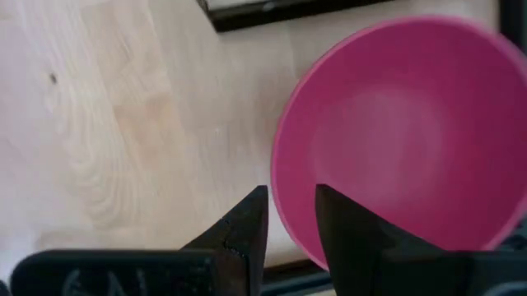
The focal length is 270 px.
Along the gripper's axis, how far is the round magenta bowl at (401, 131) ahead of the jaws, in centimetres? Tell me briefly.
Looks like 9.9 centimeters.

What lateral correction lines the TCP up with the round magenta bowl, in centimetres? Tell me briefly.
Should be 9.4 centimeters to the right.

